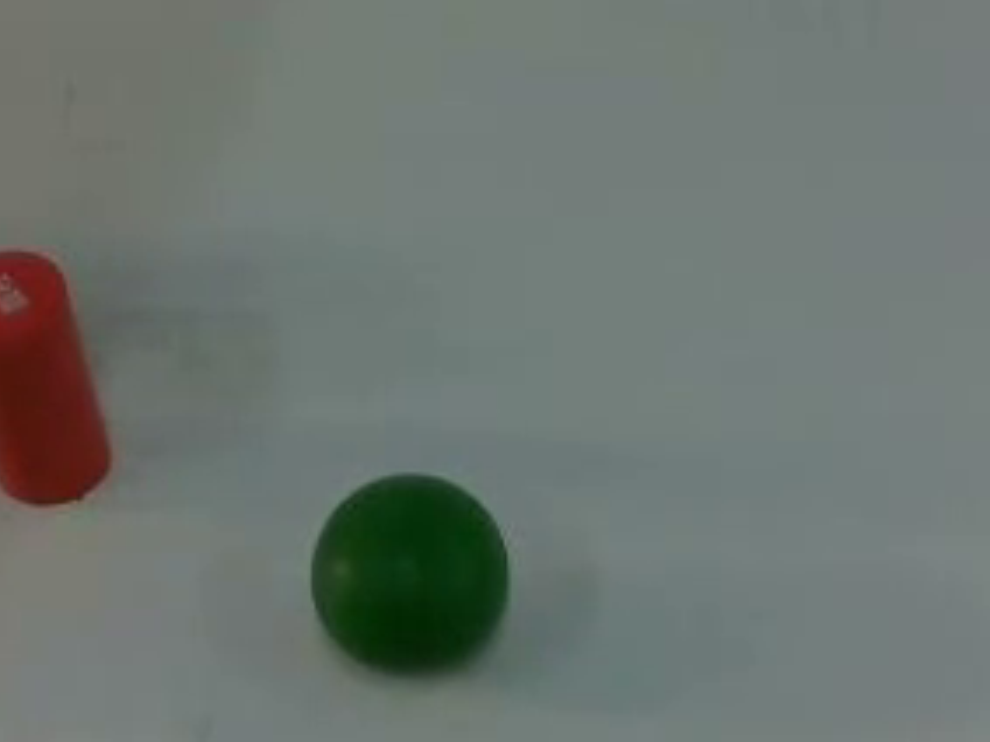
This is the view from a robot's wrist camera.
Were the red cylinder at (8, 309) and the green ball swapped, would the camera then see the red cylinder at (8, 309) to the left or right of the green ball?
right

If the robot visits the green ball first and then the red cylinder at (8, 309), which way does it travel between them, left or right?
left

If you crop this photo a little at a time from the top edge, which of the green ball or the red cylinder at (8, 309) gets cut off first?
the red cylinder

